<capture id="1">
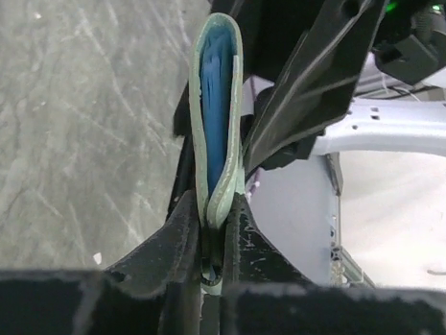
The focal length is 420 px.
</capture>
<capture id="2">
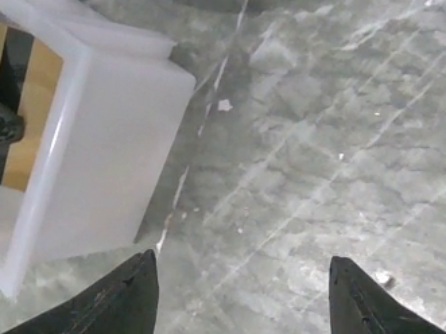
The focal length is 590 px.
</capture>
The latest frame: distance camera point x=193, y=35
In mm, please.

Approximately 297 millimeters

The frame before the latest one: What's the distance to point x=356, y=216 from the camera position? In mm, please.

Approximately 1988 millimeters

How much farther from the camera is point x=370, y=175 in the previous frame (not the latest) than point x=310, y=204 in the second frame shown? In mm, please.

1399 millimeters

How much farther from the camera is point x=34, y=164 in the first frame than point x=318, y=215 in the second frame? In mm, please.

81 millimeters

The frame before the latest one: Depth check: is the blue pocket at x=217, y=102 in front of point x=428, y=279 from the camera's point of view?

Yes

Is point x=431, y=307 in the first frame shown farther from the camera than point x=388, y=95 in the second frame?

No

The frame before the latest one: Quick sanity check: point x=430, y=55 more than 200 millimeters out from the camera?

Yes

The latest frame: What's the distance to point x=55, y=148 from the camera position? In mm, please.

Approximately 244 millimeters

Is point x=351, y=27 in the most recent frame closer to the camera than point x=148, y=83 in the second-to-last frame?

Yes

